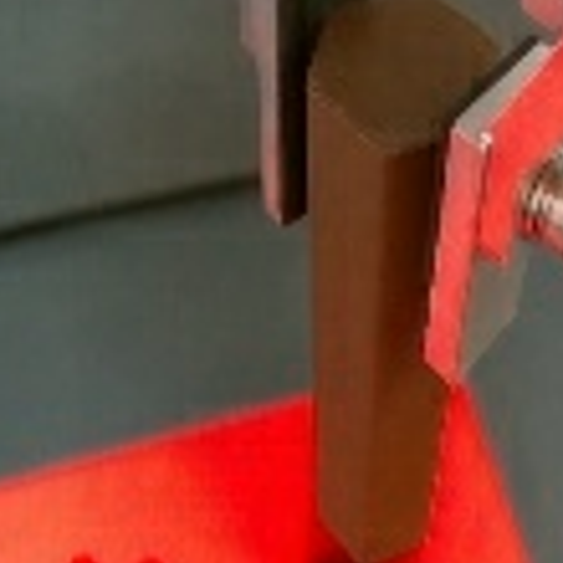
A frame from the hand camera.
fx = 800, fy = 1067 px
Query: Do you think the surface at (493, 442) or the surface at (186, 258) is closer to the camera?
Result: The surface at (493, 442) sits closer.
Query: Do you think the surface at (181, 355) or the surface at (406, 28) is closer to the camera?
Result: The surface at (406, 28) sits closer.
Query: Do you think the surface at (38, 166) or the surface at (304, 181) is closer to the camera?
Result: The surface at (304, 181) sits closer.
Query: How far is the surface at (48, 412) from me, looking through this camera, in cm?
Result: About 30.1 cm.
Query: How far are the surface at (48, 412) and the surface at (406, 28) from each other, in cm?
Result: ~21.0 cm
